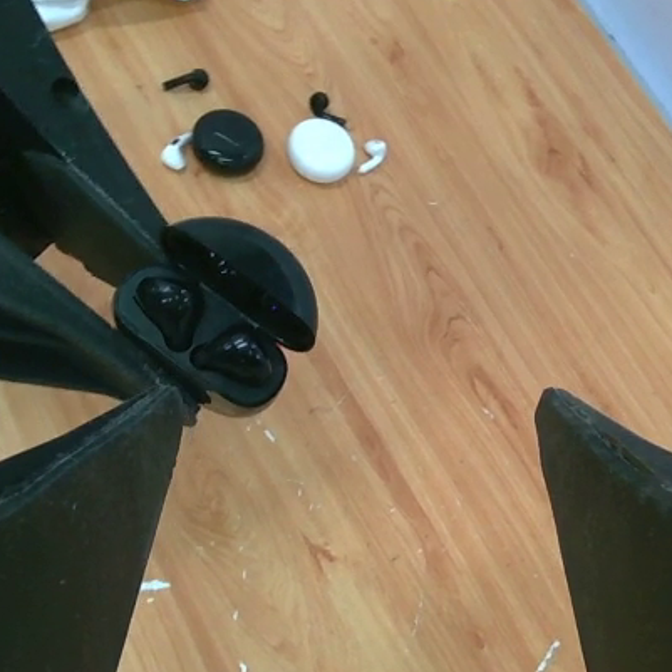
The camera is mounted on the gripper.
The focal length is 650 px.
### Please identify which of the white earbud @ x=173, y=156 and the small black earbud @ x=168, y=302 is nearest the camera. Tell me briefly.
Closer: the small black earbud

